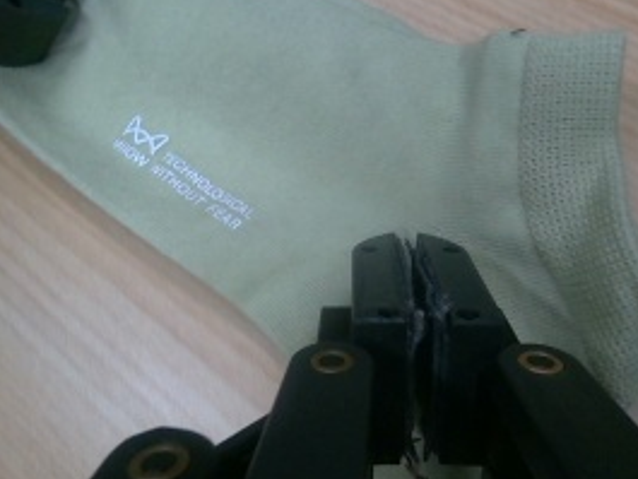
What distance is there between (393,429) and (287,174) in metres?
0.070

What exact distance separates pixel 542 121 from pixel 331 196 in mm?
44

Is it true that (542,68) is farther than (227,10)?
No

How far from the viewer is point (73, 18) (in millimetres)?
150

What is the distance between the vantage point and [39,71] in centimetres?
14.8

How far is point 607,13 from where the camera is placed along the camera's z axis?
0.124 m

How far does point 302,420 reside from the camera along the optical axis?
0.202ft

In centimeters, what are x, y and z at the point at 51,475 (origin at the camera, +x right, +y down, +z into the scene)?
(-6.0, 5.3, 11.8)

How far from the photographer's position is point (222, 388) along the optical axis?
11.7cm

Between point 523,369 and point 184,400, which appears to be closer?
point 523,369

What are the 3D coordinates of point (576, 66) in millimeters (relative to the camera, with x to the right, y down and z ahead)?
(54, -36, 107)

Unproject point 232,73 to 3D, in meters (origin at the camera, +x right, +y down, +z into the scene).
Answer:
(-0.021, -0.042, 0.134)

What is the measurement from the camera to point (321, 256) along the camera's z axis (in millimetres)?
103

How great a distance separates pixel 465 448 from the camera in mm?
78

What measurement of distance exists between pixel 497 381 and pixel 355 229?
0.044 m

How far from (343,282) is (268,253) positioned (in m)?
0.026

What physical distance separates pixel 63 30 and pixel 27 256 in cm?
6.3

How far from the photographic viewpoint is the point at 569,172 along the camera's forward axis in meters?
0.092

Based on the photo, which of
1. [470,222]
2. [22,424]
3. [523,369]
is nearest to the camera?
[523,369]

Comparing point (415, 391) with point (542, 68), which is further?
point (542, 68)

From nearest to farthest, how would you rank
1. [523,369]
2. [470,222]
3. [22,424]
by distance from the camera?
[523,369], [470,222], [22,424]

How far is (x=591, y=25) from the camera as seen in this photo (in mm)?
125

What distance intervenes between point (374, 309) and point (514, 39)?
0.254 feet
